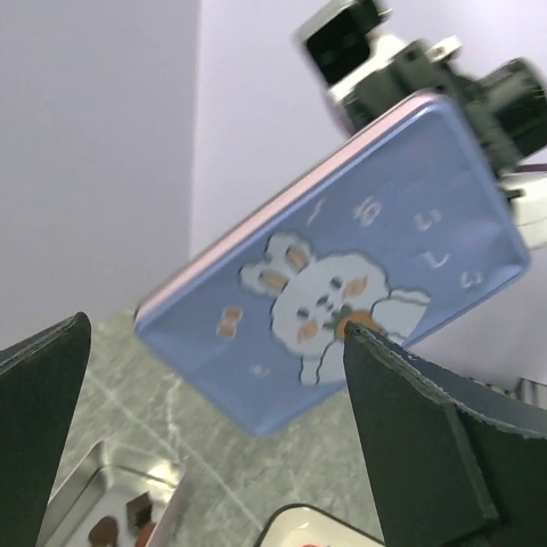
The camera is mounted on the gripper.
### How far in front of the end effector tip, along its axis, is the chocolate at pixel <138, 507> in centimetres? Leave out the unit.
2.9

### Where's the chocolate at pixel <138, 507> relative to the claw, left or right?
left

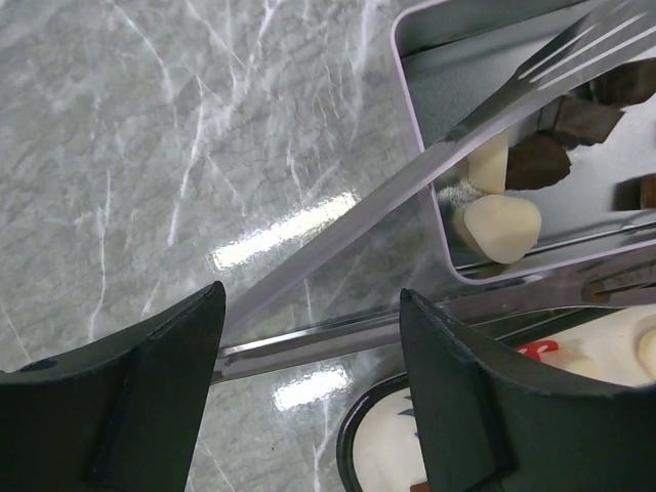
### How far in front of the end effector tip, along its axis, is the tray at pixel <456, 48> in centimetres? Leave out the unit.
12.4

### Where's the tray at pixel <456, 48> relative to the claw, left or right?
right

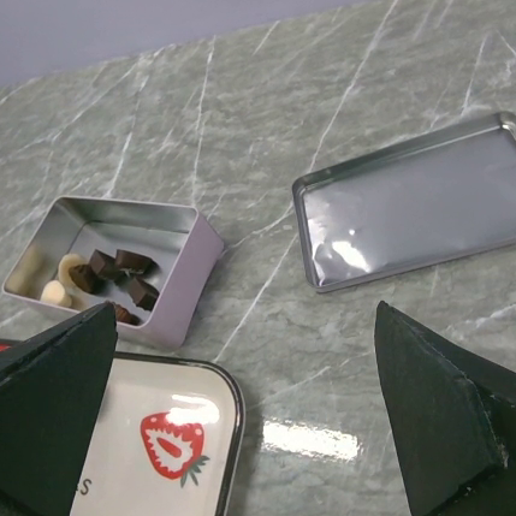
### How far in front of the end effector tip, along its axis, is the chocolate at pixel <83, 277> in centimetres? Leave out the unit.
19.4

### Where's the chocolate at pixel <83, 277> relative to the claw, left or right?
left

